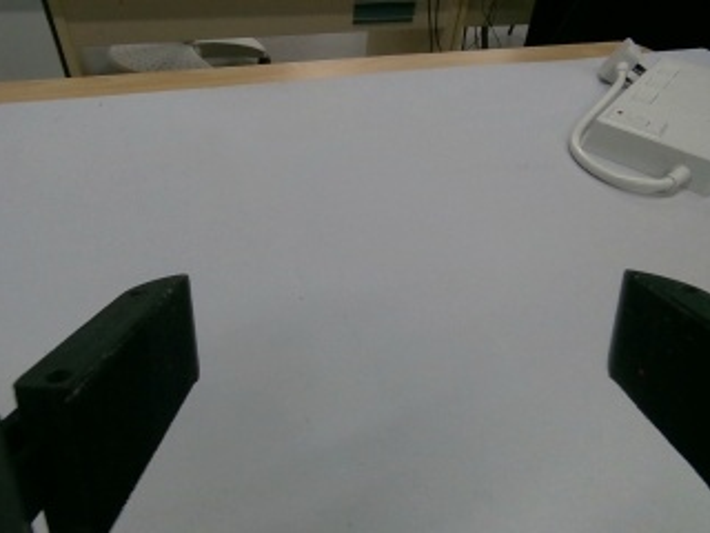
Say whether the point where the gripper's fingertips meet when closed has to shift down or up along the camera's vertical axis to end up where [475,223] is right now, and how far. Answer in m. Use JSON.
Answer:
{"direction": "up", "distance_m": 0.032}

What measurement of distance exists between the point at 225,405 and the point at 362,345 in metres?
0.060

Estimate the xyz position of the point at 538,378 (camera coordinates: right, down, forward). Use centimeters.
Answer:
(7.5, 4.6, 19.8)

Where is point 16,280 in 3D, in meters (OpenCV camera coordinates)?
(-0.152, 0.007, 0.213)

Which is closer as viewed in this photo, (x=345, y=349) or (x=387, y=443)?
(x=387, y=443)

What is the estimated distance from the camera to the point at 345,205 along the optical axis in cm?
27.8

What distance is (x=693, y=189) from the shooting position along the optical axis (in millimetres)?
323

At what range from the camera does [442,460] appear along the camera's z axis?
168 mm

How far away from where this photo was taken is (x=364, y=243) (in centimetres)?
25.4

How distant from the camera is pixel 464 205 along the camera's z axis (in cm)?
28.8

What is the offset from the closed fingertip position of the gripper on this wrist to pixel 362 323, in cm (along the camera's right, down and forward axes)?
(-0.5, 1.7, 9.8)

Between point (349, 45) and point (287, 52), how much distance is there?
28.1 centimetres

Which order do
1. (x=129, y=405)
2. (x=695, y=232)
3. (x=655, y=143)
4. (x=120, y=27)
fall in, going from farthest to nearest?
(x=120, y=27), (x=655, y=143), (x=695, y=232), (x=129, y=405)

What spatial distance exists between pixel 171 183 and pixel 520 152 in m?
0.237

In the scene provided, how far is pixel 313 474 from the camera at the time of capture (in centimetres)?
16.1

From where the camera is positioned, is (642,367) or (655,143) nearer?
(642,367)

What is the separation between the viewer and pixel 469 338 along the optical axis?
211mm

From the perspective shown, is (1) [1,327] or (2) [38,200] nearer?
(1) [1,327]

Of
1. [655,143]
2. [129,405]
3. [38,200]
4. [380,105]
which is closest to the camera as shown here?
[129,405]

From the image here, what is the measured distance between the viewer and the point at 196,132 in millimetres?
327

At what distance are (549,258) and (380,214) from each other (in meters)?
0.094

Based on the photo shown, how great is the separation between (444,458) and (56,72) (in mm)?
1400

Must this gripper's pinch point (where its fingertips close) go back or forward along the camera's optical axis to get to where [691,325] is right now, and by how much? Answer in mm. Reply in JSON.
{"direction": "back", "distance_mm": 35}

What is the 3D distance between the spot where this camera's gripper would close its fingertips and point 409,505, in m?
0.082

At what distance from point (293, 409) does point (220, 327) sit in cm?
5.1

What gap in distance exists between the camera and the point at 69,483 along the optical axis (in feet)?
0.202

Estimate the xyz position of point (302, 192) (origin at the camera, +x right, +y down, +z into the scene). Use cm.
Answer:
(-3.1, -4.4, 28.4)
